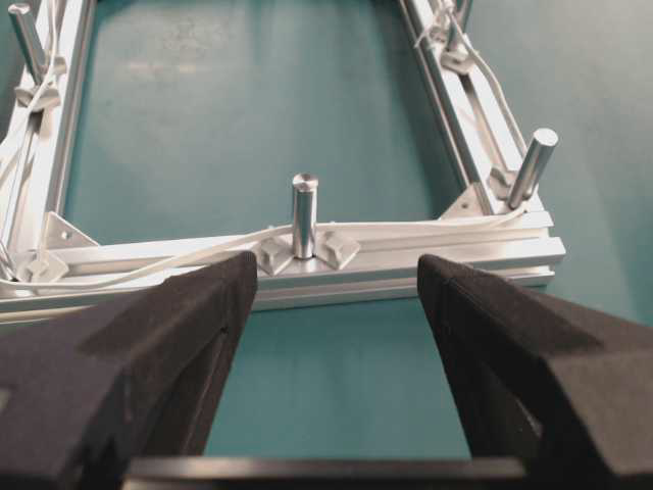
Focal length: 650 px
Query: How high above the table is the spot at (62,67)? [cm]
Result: Its height is 3.1 cm.
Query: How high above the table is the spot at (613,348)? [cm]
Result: Its height is 23.5 cm.
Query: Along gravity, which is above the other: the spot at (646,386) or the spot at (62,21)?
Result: The spot at (646,386) is higher.
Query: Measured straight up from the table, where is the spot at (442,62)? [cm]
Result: Its height is 3.0 cm.
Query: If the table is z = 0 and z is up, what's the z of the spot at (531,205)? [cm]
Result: Its height is 2.8 cm.
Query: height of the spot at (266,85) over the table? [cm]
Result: Its height is 0.0 cm.
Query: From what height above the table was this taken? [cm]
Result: The camera is at 29.6 cm.
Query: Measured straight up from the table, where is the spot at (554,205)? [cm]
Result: Its height is 0.0 cm.
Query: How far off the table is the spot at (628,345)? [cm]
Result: It's 23.5 cm up.
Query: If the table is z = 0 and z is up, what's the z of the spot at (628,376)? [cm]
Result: It's 23.8 cm up.
